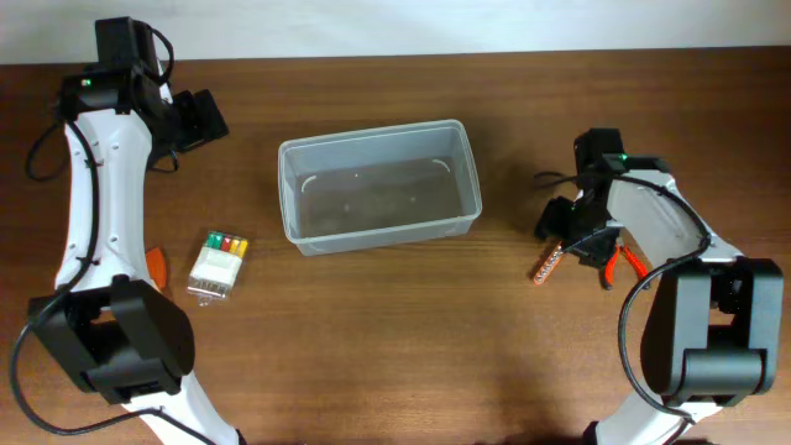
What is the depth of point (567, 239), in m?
0.82
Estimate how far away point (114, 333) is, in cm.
50.0
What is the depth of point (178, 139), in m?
0.71
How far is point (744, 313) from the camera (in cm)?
50.8
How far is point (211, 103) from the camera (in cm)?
74.9
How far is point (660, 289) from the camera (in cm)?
50.1
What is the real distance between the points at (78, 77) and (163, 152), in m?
0.18
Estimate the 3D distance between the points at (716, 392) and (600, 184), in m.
0.27
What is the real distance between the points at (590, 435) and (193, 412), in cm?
47.7
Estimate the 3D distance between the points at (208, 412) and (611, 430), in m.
0.46
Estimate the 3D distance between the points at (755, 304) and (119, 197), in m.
0.55
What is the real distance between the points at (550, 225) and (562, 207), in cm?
3.7
